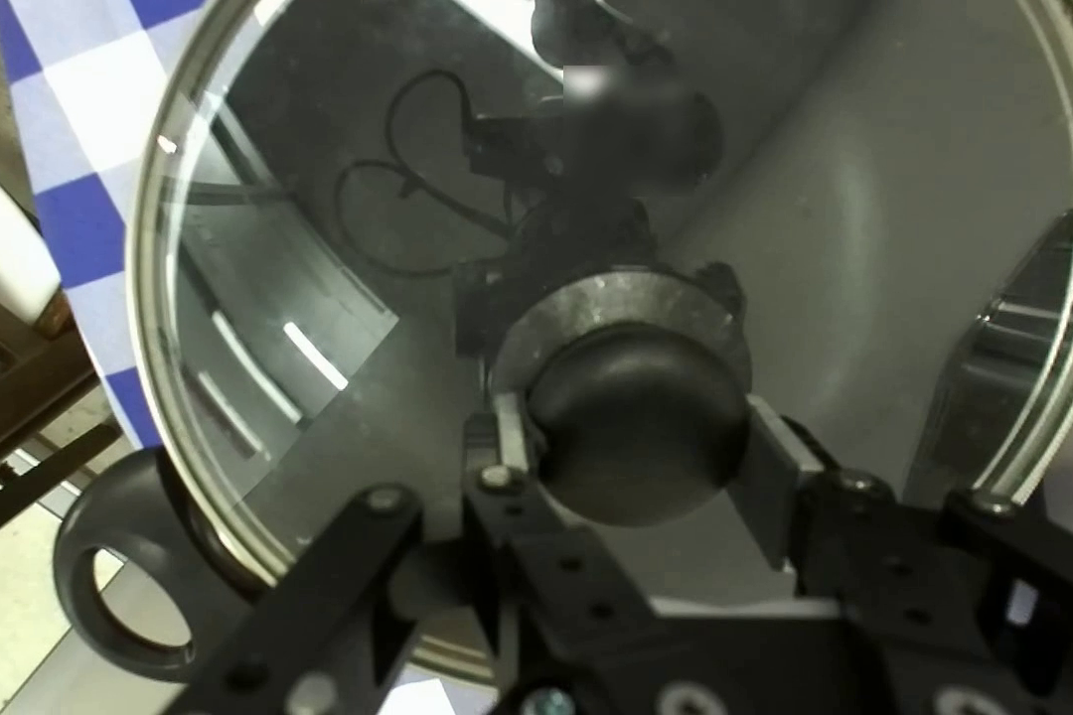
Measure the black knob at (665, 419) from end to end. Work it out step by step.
Physical size ≈ 4.3 cm
Opposite edges: (544, 440), (746, 406)
Apparent size = √((746 - 544)² + (440 - 406)²) = 205 px
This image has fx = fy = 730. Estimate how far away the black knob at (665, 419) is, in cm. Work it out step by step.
Depth = focal length · physical size / apparent size = 730 · 4.3 / 205 = 15.3 cm
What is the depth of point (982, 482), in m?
0.204
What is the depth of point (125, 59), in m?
0.280
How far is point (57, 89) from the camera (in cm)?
28.5
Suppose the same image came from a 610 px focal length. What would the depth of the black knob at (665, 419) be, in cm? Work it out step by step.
Depth = focal length · physical size / apparent size = 610 · 4.3 / 205 = 12.8 cm
